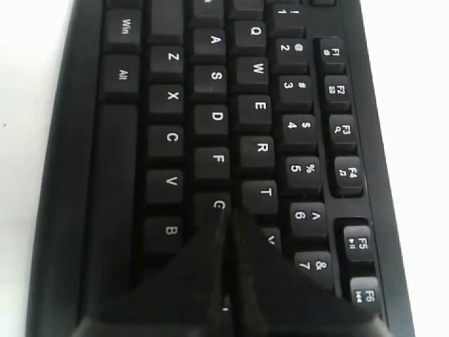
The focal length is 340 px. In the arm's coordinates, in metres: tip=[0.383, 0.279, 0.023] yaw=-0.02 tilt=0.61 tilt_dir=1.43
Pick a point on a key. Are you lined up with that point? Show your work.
Key: at (119, 80)
Spot straight below the gripper: (224, 250)
Gap right in the image ~ -0.046 m
Gap up in the image ~ 0.069 m
Image right, in the arm's axes = (cos(yaw), sin(yaw)) = (cos(-0.02), sin(-0.02)) = (1.000, -0.020)
Image up, in the arm's axes = (-sin(yaw), cos(yaw)) = (0.020, 1.000)
Move = gap right * image right + gap up * image up = -0.046 * (1.000, -0.020) + 0.069 * (0.020, 1.000) = (-0.045, 0.070) m
New position = tip + move = (0.383, 0.279) + (-0.045, 0.070) = (0.338, 0.349) m
Length of the move = sqrt((-0.045)**2 + 0.070**2) = 0.083 m
Lined up (within 0.02 m)? 0.083 >= 0.02, so no
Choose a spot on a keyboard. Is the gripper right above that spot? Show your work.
Keyboard: at (200, 108)
Spot straight below the gripper: (224, 250)
Gap right in the image ~ -0.011 m
Gap up in the image ~ 0.058 m
Image right, in the arm's axes = (cos(yaw), sin(yaw)) = (cos(-0.02), sin(-0.02)) = (1.000, -0.020)
Image up, in the arm's axes = (-sin(yaw), cos(yaw)) = (0.020, 1.000)
Move = gap right * image right + gap up * image up = -0.011 * (1.000, -0.020) + 0.058 * (0.020, 1.000) = (-0.010, 0.058) m
New position = tip + move = (0.383, 0.279) + (-0.010, 0.058) = (0.373, 0.337) m
Length of the move = sqrt((-0.010)**2 + 0.058**2) = 0.059 m
Lined up (within 0.02 m)? 0.059 >= 0.02, so no
